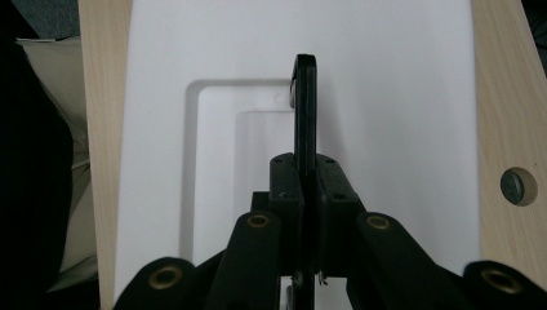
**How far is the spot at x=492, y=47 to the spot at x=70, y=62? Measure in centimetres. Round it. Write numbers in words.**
sixty-one centimetres

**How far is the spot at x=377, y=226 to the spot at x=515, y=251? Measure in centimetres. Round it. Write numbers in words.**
forty centimetres

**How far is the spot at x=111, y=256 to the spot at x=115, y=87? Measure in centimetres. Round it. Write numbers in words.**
twenty centimetres

